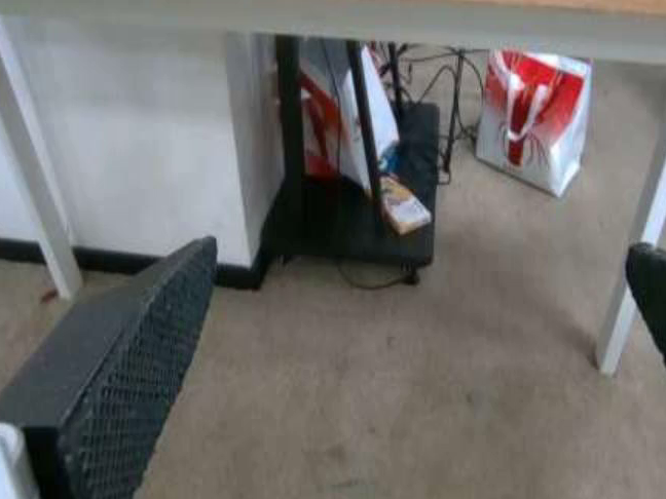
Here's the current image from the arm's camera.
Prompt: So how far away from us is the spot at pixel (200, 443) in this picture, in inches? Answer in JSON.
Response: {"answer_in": 37.4}

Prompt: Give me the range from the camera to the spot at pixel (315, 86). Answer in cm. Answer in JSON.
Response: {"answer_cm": 115.8}

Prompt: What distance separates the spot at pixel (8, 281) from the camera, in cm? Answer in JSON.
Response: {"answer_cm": 127.4}

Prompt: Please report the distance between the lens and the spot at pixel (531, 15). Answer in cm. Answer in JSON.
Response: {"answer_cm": 22.4}

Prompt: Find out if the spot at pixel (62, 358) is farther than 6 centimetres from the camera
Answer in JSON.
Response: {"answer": true}

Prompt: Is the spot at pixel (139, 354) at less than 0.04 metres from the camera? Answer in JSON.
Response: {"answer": false}

